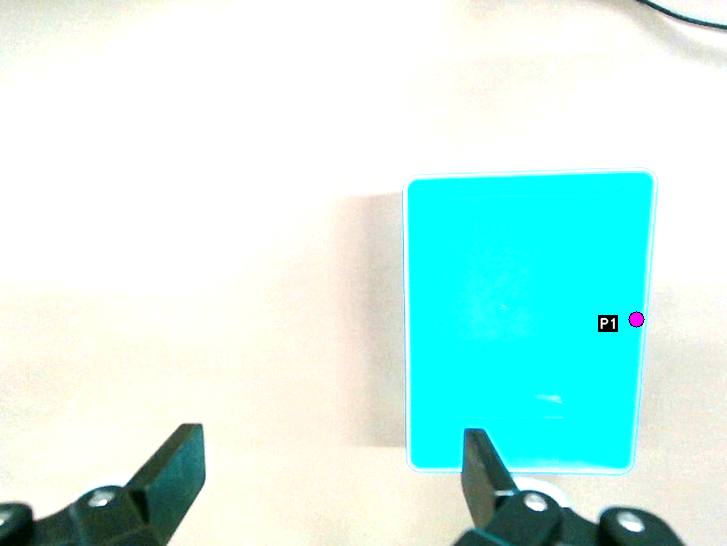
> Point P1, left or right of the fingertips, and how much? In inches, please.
right by 11.8
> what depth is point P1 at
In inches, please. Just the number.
18.2
